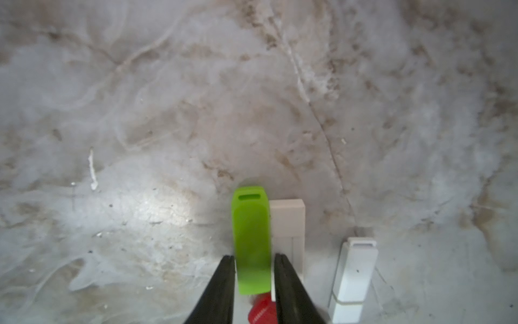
How far left/right must the TCP travel to sit in line with the flat white drive near (288, 216)? Use millimetres. Roughly is fine. Count right as positive.
16

How far is the fingertip position from the green usb flash drive near (251, 238)? Use millimetres. Roughly is fine.
18

How far forward of the tool tip is the flat white drive near (288, 216), along the tool axis? Use millimetres. Roughly is fine.
8

To line the tool tip up with the red drive near (260, 310), do you move up or down in the image?
down

To aim the TCP right at the flat white drive near (288, 216), is that up or down in the image?
up

